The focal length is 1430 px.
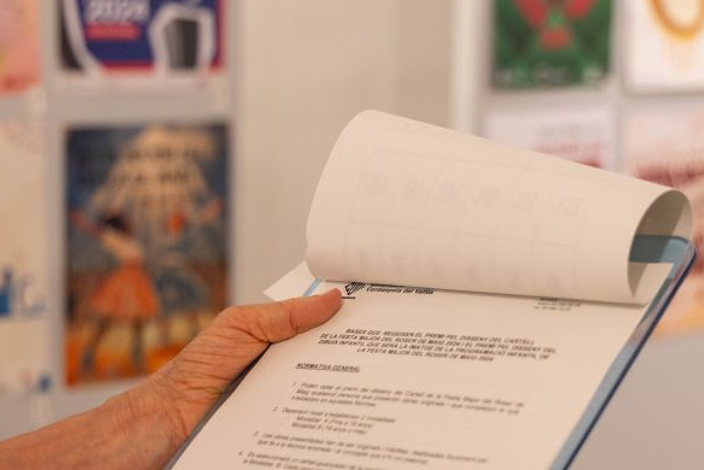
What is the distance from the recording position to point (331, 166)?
3.81ft

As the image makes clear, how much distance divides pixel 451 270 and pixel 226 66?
150 centimetres

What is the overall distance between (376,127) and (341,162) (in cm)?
4

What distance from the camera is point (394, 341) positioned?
41.9 inches

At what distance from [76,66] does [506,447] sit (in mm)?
1559

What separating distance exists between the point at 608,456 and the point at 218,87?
106cm

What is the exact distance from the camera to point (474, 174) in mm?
1088

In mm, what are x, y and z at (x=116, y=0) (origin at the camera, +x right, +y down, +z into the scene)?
(-382, -380, 2364)

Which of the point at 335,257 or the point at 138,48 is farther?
the point at 138,48

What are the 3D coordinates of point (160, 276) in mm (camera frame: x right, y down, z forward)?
(-328, 71, 2487)

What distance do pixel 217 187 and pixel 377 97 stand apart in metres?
0.39

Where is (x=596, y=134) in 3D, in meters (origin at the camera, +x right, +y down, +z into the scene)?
(0.47, -0.19, 2.74)

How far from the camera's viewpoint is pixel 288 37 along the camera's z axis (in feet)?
8.48

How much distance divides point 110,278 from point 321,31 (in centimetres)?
60

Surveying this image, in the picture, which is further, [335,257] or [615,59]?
[615,59]

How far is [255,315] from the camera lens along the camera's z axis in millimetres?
1149

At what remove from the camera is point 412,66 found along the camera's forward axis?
108 inches

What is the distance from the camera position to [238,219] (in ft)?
8.49

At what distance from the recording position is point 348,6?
105 inches

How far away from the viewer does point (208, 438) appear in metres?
1.09
